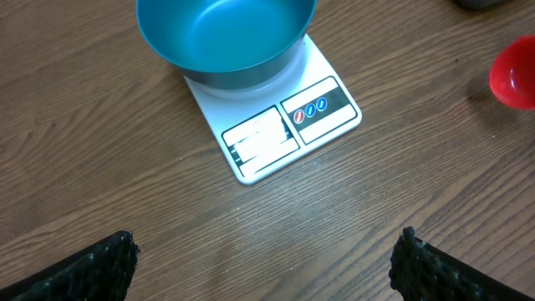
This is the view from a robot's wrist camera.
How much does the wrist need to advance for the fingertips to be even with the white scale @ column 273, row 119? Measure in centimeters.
20.8
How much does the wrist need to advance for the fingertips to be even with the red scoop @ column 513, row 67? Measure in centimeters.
19.4
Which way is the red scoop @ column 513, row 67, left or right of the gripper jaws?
right
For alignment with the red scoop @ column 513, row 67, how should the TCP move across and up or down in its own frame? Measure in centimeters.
right 23.3 and up 3.1
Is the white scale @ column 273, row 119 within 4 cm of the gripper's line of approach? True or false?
True
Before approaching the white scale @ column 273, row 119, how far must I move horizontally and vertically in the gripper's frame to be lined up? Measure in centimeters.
right 0.6 and down 2.7
